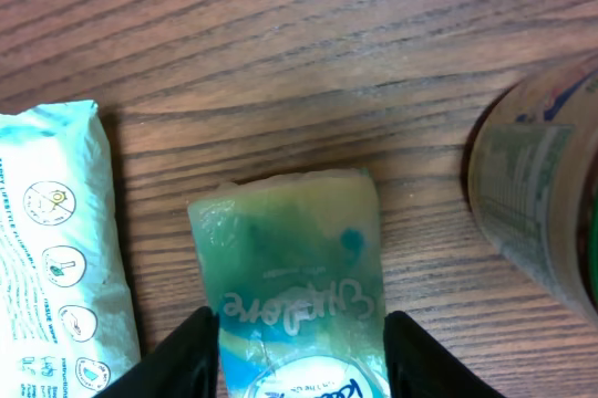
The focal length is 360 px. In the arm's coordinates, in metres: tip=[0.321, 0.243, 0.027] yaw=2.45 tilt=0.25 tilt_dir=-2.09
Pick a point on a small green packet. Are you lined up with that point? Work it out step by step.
Small green packet: at (287, 254)
Spot straight below the gripper: (311, 320)
Error right in the picture ≈ -0.006 m
Error up in the picture ≈ 0.018 m
Picture right, in the arm's axes = (cos(yaw), sin(yaw)) = (cos(2.45), sin(2.45)) = (-0.770, 0.638)
Picture up, in the arm's axes = (-sin(yaw), cos(yaw)) = (-0.638, -0.770)
Move = error right * picture right + error up * picture up = -0.006 * (-0.770, 0.638) + 0.018 * (-0.638, -0.770) = (-0.007, -0.018) m
New position = tip + move = (0.321, 0.243) + (-0.007, -0.018) = (0.314, 0.225) m
Length of the move = sqrt((-0.007)^2 + (-0.018)^2) = 0.019 m
Lined up (within 0.02 m)? 0.019 < 0.02, so yes
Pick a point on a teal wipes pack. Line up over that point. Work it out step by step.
Teal wipes pack: at (37, 243)
Spot straight below the gripper: (311, 320)
Error right in the picture ≈ -0.080 m
Error up in the picture ≈ 0.020 m
Picture right, in the arm's axes = (cos(yaw), sin(yaw)) = (cos(2.45), sin(2.45)) = (-0.770, 0.638)
Picture up, in the arm's axes = (-sin(yaw), cos(yaw)) = (-0.638, -0.770)
Move = error right * picture right + error up * picture up = -0.080 * (-0.770, 0.638) + 0.020 * (-0.638, -0.770) = (0.049, -0.066) m
New position = tip + move = (0.321, 0.243) + (0.049, -0.066) = (0.370, 0.177) m
Length of the move = sqrt(0.049^2 + (-0.066)^2) = 0.082 m
Lined up to begin with (within 0.02 m)? 0.082 >= 0.02, so no
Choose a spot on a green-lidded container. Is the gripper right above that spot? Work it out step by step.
Green-lidded container: at (564, 210)
Spot straight below the gripper: (311, 320)
Error right in the picture ≈ 0.047 m
Error up in the picture ≈ 0.037 m
Picture right, in the arm's axes = (cos(yaw), sin(yaw)) = (cos(2.45), sin(2.45)) = (-0.770, 0.638)
Picture up, in the arm's axes = (-sin(yaw), cos(yaw)) = (-0.638, -0.770)
Move = error right * picture right + error up * picture up = 0.047 * (-0.770, 0.638) + 0.037 * (-0.638, -0.770) = (-0.060, 0.001) m
New position = tip + move = (0.321, 0.243) + (-0.060, 0.001) = (0.261, 0.244) m
Length of the move = sqrt((-0.060)^2 + 0.001^2) = 0.060 m
Lined up (within 0.02 m)? 0.060 >= 0.02, so no
